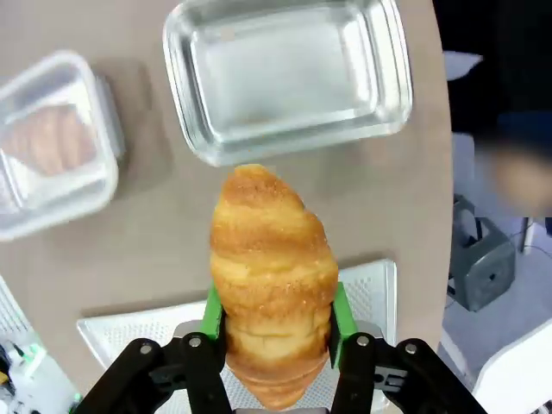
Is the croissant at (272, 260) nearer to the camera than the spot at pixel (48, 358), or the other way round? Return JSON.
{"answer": "croissant at (272, 260)"}
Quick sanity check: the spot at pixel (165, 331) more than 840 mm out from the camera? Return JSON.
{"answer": false}
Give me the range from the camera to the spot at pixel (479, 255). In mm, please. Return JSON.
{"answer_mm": 947}
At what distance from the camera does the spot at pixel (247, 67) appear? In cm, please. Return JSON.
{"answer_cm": 26.0}
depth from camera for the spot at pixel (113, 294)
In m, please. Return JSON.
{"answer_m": 0.331}
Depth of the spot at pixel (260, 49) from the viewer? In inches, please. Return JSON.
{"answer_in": 10.0}
